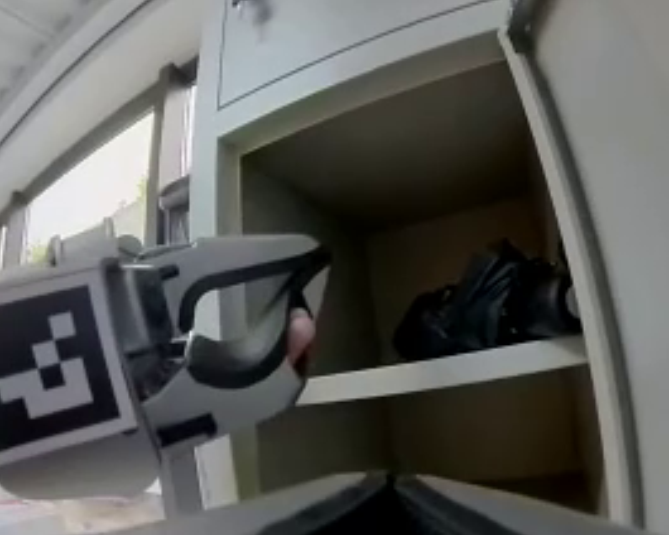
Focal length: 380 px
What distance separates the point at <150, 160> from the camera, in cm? 156.8 centimeters, roughly.
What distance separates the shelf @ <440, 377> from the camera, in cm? 25.4 centimeters, roughly.
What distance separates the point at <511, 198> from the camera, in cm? 58.1 centimeters, roughly.
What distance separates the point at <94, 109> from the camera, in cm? 190.8 centimeters, roughly.
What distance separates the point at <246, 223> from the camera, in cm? 35.5 centimeters, roughly.
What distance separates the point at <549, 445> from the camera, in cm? 49.4 centimeters, roughly.
